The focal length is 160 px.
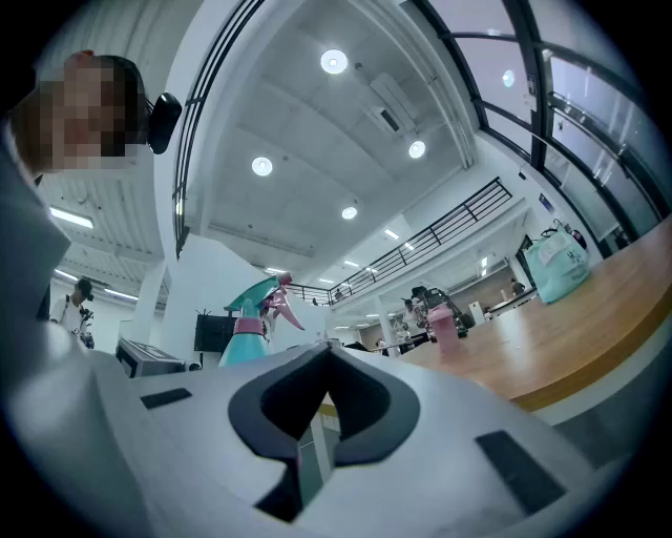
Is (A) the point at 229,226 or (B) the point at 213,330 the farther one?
(A) the point at 229,226

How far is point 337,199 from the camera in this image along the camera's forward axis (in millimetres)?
4516

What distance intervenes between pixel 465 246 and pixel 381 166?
3036 mm

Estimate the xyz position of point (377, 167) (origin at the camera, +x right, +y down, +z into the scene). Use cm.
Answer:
(128.1, -274.0, 393.4)

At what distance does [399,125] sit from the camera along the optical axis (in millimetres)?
2912

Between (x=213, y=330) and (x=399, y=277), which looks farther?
(x=399, y=277)

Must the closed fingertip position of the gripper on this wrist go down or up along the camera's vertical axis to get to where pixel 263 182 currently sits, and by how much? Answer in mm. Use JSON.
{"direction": "up", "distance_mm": 2251}

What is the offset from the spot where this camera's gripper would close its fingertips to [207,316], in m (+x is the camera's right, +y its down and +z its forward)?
(-2.198, 0.860, 2.207)

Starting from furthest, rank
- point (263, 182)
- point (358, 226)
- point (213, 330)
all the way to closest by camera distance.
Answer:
point (358, 226)
point (263, 182)
point (213, 330)

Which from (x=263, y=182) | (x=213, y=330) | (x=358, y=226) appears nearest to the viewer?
(x=213, y=330)

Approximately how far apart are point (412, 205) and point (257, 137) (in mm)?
4601

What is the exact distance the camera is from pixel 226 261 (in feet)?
10.511

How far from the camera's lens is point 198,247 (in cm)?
288.0

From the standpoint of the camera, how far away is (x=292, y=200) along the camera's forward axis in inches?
169.42

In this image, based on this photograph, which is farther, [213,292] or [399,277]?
[399,277]

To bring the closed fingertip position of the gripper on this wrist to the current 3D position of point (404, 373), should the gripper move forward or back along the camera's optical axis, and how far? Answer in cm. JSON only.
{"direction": "back", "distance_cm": 4.3}

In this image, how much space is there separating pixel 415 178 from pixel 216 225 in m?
6.338

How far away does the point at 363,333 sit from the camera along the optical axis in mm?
5683

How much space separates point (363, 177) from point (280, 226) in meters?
2.963

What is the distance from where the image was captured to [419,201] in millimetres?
4314

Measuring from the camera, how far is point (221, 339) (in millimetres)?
2263

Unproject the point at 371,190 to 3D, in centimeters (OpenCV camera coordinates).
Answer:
(120.7, -228.9, 451.0)

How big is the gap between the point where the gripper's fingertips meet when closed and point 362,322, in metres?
5.940

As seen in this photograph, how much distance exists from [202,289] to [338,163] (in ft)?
14.141

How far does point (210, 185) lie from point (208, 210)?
800 mm

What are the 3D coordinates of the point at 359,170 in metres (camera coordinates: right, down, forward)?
(0.773, -2.624, 3.973)

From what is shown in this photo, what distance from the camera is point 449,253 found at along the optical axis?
3.333 m
